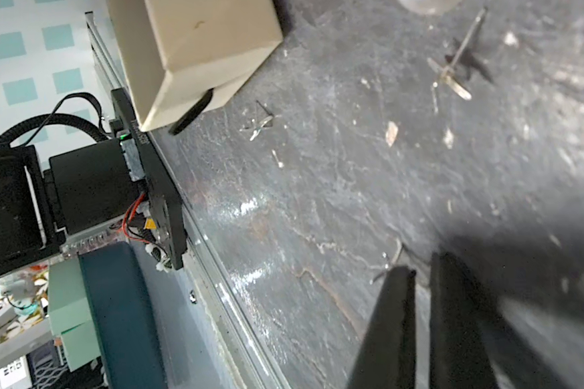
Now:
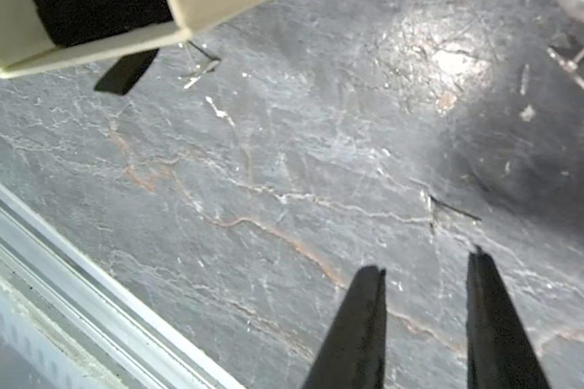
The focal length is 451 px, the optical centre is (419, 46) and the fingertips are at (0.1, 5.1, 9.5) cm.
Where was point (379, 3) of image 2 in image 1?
[336, 42]
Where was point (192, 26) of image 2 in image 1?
[170, 68]
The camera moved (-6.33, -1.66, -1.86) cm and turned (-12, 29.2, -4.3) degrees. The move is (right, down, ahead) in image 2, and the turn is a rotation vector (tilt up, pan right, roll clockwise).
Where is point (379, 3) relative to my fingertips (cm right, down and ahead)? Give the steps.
Match in image 1: (336, 42)
Lens distortion: small
With the camera's turn undone = (336, 42) rotated by (12, -29.2, 4.3) degrees = (42, -90)
Shift in x = 42 - 379 = -337 px
Pixels from centre = 42 - 419 = -377 px
Depth = (focal length · move right - pixels from centre · move ahead) / shift = (451 · (-6.33) - (-377) · (-1.86)) / (-337) = (-2854.83 - 701.22) / (-337) = -3556.05 / (-337) = 10.6 cm
Right of the camera = (x - centre x) · depth / focal length = (379 - 419) · 10.6 / 451 = -0.9 cm
Down from the camera = (y - centre y) · depth / focal length = (3 - 46) · 10.6 / 451 = -1.0 cm
From the fingertips = (right, down, depth) - fingertips = (-0.9, -1.0, 10.6) - (0.1, 5.1, 9.5) = (-1.0, -6.1, 1.1) cm
If I closed now, would that point be between the fingertips? no
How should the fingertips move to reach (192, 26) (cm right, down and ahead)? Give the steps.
Match in image 1: (170, 68)
Lens distortion: small
With the camera's turn undone = (170, 68) rotated by (12, -29.2, 4.3) degrees = (-318, -92)
Shift in x = -318 - 192 = -510 px
Pixels from centre = -318 - 419 = -737 px
Depth = (focal length · move right - pixels from centre · move ahead) / shift = (451 · (-6.33) - (-737) · (-1.86)) / (-510) = (-2854.83 - 1370.82) / (-510) = -4225.65 / (-510) = 8.3 cm
Right of the camera = (x - centre x) · depth / focal length = (192 - 419) · 8.3 / 451 = -4.2 cm
Down from the camera = (y - centre y) · depth / focal length = (26 - 46) · 8.3 / 451 = -0.4 cm
From the fingertips = (right, down, depth) - fingertips = (-4.2, -0.4, 8.3) - (0.1, 5.1, 9.5) = (-4.3, -5.5, -1.2) cm
If I closed now, would that point be between the fingertips? no
